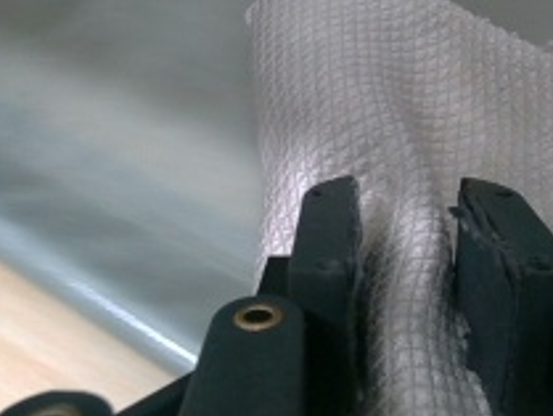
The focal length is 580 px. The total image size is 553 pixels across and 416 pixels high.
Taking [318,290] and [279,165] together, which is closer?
[318,290]

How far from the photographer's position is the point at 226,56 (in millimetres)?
173

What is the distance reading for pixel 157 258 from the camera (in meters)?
0.14

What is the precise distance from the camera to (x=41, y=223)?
5.99 inches

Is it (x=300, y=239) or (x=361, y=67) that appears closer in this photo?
(x=300, y=239)

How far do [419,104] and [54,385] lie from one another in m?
0.10

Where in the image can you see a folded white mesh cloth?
(485, 136)

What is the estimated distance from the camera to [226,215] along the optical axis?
0.14 m

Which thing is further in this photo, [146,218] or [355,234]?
[146,218]

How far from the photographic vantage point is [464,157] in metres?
0.13

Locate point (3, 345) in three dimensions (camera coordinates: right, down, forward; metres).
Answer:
(-0.059, 0.030, 0.136)

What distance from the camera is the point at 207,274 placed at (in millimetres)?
133

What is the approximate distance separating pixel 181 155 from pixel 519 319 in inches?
4.17

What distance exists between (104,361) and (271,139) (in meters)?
0.06

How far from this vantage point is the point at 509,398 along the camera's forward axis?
2.88 inches

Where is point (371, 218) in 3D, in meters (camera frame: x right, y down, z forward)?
(0.018, 0.002, 0.105)

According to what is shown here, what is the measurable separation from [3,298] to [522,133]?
12.8 cm

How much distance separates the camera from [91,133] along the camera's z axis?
16.6cm
